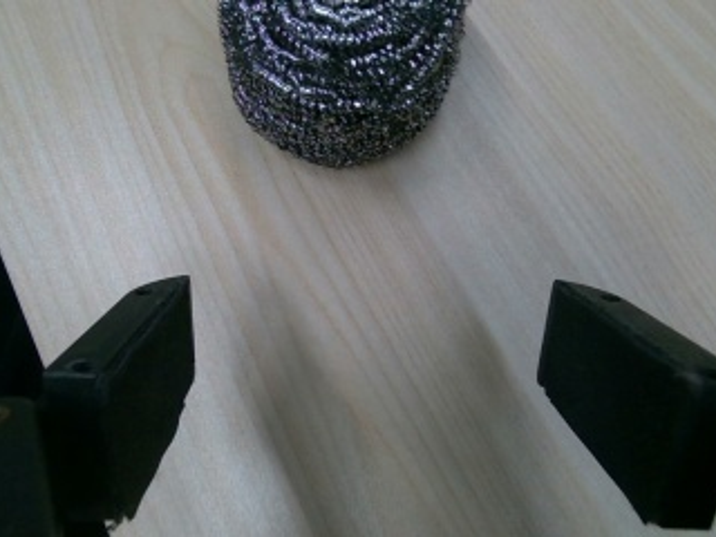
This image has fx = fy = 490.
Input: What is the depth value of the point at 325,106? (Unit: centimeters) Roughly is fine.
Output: About 10 centimeters from the camera.
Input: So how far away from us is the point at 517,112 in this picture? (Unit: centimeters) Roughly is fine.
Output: I'd say 14 centimeters.
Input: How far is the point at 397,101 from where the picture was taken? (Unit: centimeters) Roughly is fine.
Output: Approximately 11 centimeters.
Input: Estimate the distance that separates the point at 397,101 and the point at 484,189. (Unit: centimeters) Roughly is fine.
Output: Around 4 centimeters, point to point.
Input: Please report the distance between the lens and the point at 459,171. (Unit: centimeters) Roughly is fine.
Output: 13 centimeters or so.
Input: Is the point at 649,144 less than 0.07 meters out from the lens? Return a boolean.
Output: false
